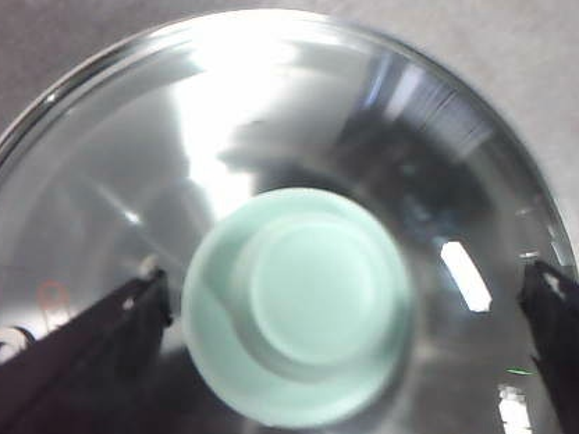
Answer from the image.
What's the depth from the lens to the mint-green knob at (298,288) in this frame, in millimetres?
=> 115 mm
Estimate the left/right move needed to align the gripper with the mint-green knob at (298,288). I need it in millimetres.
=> Left 10 mm
